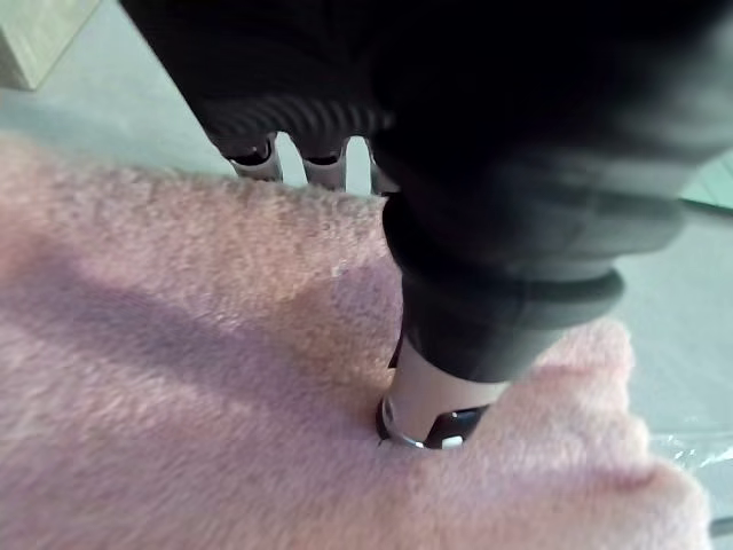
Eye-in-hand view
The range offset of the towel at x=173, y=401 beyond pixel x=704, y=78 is 7.7 cm.
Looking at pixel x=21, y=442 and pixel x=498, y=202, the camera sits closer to pixel x=498, y=202.
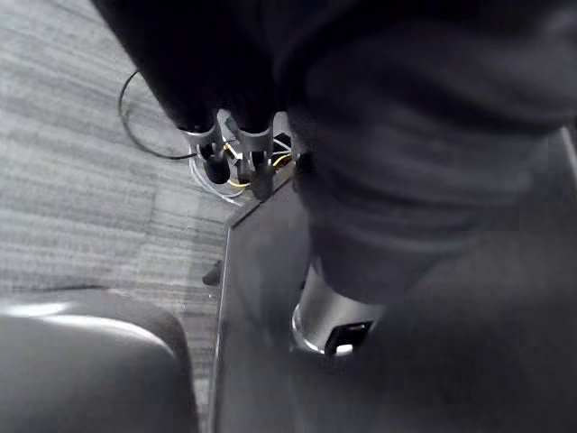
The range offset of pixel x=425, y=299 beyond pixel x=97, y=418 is 3.7 cm.
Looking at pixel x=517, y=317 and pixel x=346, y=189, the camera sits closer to pixel x=346, y=189.
